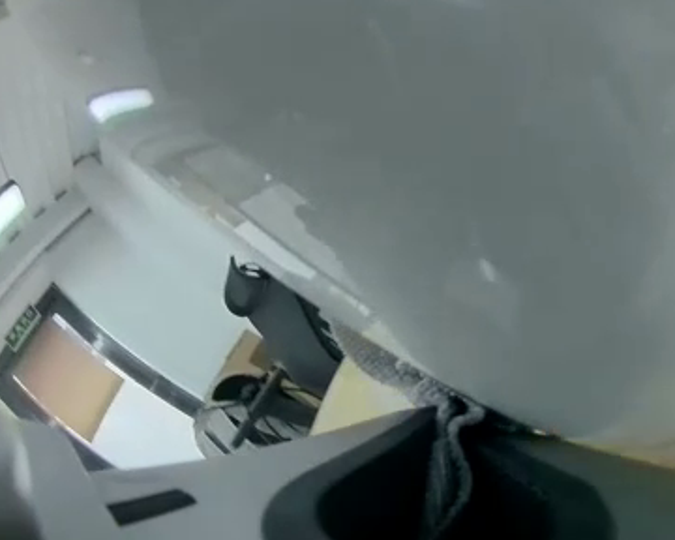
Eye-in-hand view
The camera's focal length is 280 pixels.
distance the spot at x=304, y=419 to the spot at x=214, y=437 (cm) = 27.9
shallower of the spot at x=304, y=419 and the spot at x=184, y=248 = spot at x=304, y=419
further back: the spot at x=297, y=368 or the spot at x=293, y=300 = spot at x=297, y=368
